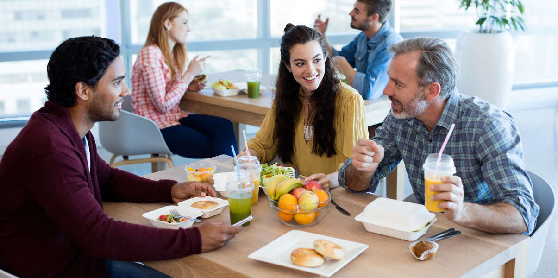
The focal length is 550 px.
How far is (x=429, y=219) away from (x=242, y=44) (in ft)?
13.4

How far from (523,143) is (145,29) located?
11.6 ft

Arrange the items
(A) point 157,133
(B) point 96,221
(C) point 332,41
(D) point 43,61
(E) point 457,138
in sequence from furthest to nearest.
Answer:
(C) point 332,41 → (D) point 43,61 → (A) point 157,133 → (E) point 457,138 → (B) point 96,221

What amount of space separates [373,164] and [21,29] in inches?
156

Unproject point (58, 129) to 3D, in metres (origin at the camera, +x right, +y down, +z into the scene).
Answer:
(-0.59, -0.03, 1.47)

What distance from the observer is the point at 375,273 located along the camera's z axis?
1.27 m

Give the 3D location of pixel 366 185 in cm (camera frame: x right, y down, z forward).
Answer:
(29, 15, 180)

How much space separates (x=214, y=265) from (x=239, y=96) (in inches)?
84.2

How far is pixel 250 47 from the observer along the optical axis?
5.38 m

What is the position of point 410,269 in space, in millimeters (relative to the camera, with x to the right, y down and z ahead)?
(307, 305, 1280)

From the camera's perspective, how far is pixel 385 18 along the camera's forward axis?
3.80 metres

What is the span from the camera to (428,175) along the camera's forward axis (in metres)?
1.41

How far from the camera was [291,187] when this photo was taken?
1574mm

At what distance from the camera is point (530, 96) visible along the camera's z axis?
6.31 m

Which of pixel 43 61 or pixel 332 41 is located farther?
pixel 332 41

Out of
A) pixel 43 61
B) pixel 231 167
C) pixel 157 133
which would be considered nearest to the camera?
pixel 231 167

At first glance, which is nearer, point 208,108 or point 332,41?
point 208,108

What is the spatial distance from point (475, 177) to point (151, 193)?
1.04m

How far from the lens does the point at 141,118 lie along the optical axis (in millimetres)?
3102

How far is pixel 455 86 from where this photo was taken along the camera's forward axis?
1.81 m

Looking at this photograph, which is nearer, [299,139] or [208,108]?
[299,139]

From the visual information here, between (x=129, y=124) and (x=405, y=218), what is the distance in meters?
2.05

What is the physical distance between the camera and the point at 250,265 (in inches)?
52.2
